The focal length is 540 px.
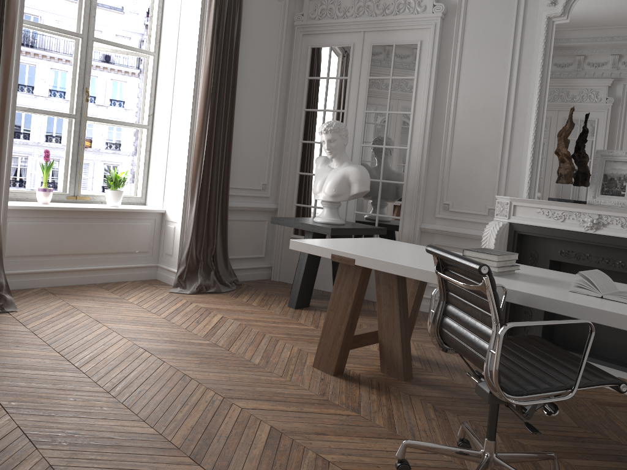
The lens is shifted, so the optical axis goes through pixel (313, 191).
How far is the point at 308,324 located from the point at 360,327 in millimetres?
414

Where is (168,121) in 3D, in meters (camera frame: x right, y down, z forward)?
(-1.41, -0.68, 5.29)

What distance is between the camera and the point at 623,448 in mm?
2595

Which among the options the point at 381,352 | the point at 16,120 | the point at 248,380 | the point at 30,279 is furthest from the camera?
the point at 16,120

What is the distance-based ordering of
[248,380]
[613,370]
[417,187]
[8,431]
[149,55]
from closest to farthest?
1. [8,431]
2. [248,380]
3. [613,370]
4. [417,187]
5. [149,55]

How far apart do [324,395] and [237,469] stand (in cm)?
87

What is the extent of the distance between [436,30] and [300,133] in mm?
1689

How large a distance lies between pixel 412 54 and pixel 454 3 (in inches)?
23.0

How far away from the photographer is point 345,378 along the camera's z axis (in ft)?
10.3

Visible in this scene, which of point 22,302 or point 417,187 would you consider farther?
point 417,187

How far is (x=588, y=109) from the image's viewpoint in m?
4.27

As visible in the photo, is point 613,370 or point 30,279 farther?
point 30,279

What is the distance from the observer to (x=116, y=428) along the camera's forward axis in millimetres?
2309

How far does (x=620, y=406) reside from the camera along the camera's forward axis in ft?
10.3

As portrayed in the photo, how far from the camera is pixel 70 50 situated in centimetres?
759

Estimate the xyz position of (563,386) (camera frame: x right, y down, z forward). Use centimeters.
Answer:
(84, 66, 182)

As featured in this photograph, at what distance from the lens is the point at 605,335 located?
4104 millimetres

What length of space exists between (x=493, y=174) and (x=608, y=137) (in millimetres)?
959

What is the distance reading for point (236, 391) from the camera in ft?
9.22

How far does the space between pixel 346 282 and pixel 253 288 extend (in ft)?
7.72

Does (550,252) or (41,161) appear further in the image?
(41,161)

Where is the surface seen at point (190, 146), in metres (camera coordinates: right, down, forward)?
(-1.15, -0.42, 5.05)

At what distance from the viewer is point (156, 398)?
264 centimetres
